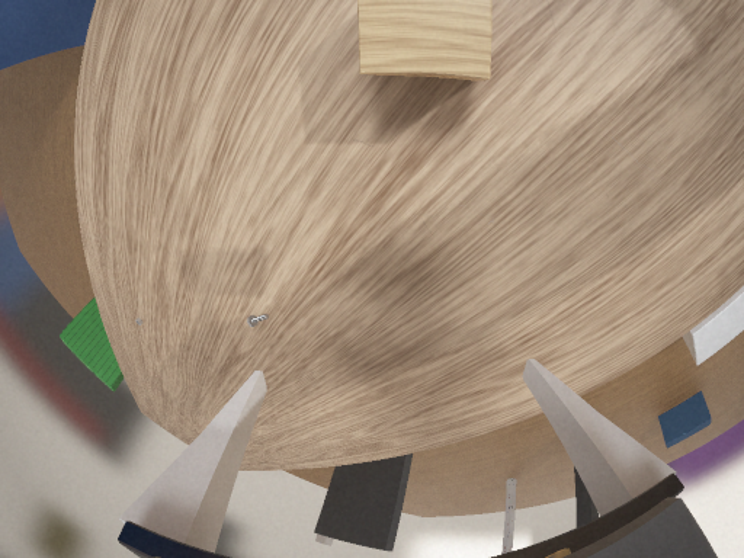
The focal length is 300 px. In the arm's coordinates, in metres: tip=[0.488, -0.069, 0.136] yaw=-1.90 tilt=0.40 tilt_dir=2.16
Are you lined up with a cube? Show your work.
Cube: pixel (425, 38)
Spot straight below the gripper: (423, 250)
Offset right in the image ≈ -0.002 m
Offset up in the image ≈ 0.099 m
Image right, in the arm's axes = (cos(yaw), sin(yaw)) = (cos(-1.90), sin(-1.90)) = (-0.323, -0.946)
Image up, in the arm's axes = (-sin(yaw), cos(yaw)) = (0.946, -0.323)
Move = offset right * image right + offset up * image up = -0.002 * (-0.323, -0.946) + 0.099 * (0.946, -0.323) = (0.094, -0.030) m
New position = tip + move = (0.488, -0.069) + (0.094, -0.030) = (0.582, -0.099) m
Distance to move = sqrt(0.094^2 + (-0.030)^2) = 0.099 m
Lined up (within 0.02 m)? 0.099 >= 0.02, so no
